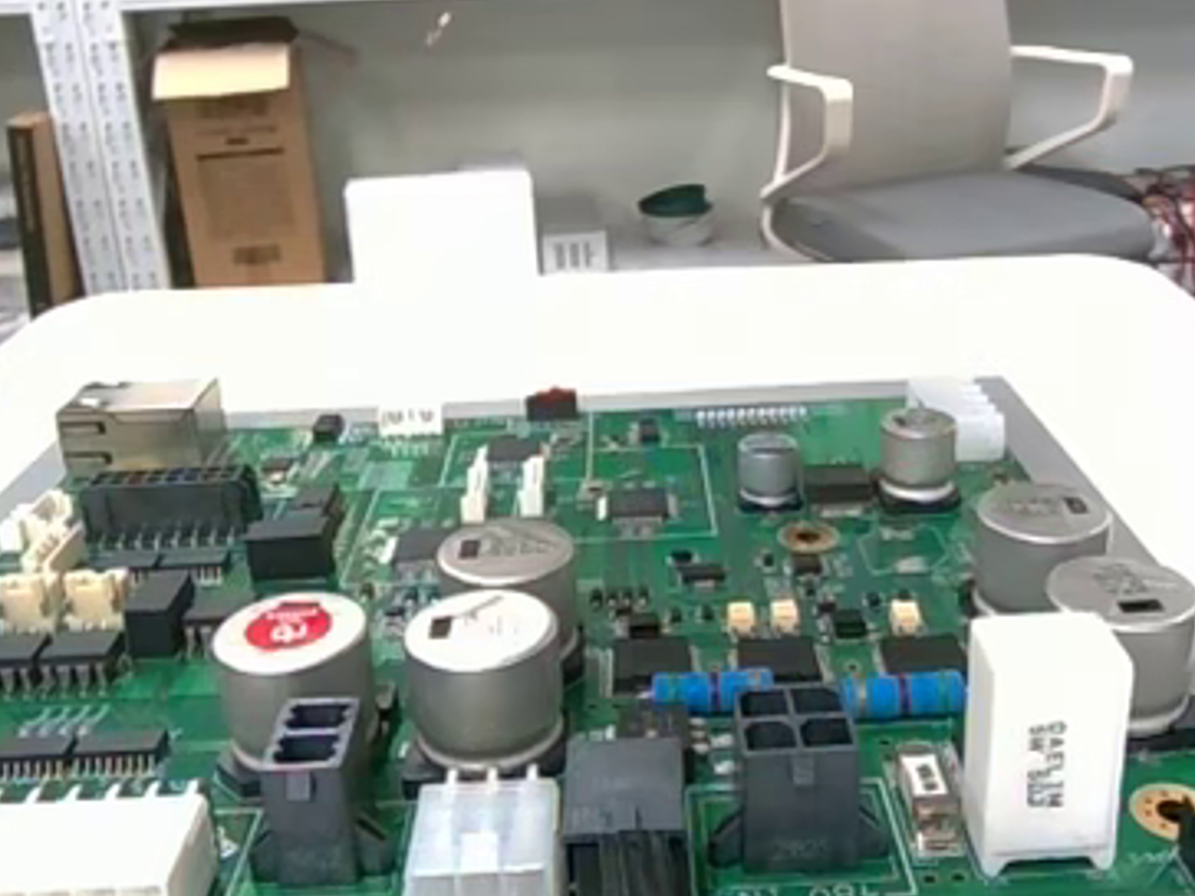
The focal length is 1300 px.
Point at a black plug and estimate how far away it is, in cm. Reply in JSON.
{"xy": [630, 825], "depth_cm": 12.7}
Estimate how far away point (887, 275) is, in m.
0.871
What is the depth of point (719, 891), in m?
0.135
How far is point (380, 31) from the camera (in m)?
2.687
